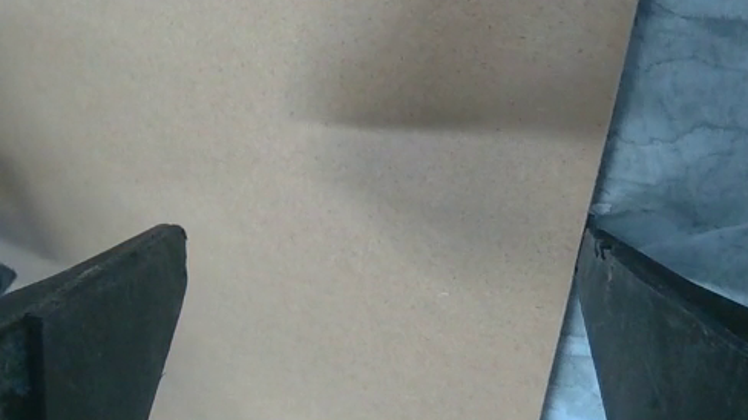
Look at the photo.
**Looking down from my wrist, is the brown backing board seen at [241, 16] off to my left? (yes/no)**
yes

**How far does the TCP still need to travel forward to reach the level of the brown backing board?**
Something like 0.052 meters.

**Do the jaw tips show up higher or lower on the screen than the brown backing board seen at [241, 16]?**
In the picture, the jaw tips appear lower than the brown backing board seen at [241, 16].

